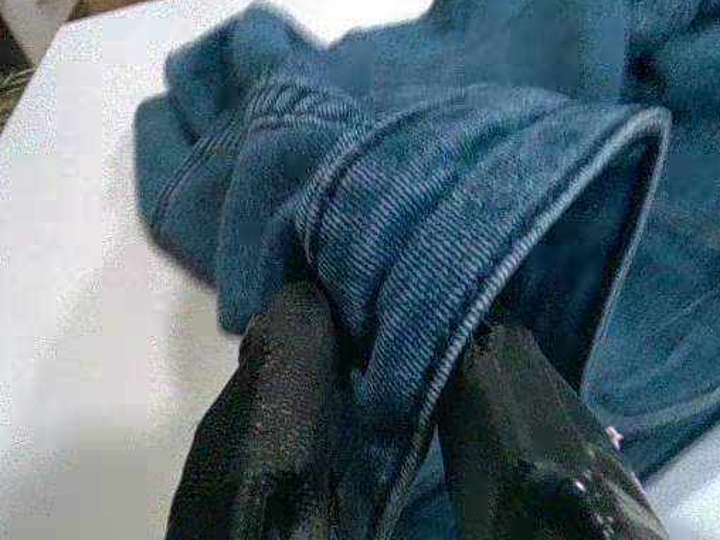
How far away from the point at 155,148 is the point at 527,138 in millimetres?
221

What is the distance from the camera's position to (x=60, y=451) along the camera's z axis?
0.592 feet

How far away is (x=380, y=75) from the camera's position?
24.8 centimetres

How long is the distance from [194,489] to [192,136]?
227mm

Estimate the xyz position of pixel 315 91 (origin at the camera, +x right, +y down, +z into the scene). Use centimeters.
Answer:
(-1.1, -4.4, 14.2)

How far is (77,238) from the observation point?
0.256m

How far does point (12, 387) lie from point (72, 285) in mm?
48

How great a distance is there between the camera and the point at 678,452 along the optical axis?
14.3 cm

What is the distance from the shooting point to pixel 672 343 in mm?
150

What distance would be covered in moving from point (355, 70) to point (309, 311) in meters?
0.192

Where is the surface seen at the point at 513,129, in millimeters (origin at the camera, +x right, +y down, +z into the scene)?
(23, -21, 89)

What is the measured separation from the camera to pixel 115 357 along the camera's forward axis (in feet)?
0.668

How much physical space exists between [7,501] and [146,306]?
0.077 metres

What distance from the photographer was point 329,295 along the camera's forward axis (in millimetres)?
87

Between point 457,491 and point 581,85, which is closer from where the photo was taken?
point 457,491

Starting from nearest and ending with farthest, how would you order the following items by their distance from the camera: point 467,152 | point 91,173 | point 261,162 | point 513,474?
1. point 513,474
2. point 467,152
3. point 261,162
4. point 91,173

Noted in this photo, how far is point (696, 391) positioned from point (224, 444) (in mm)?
125

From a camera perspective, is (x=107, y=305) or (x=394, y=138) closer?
(x=394, y=138)

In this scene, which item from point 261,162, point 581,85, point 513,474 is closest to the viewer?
point 513,474

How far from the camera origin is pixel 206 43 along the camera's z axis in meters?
0.254

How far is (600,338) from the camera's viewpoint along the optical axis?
0.341 ft

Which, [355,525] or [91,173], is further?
[91,173]

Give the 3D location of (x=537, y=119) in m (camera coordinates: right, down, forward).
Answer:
(0.027, -0.023, 0.090)
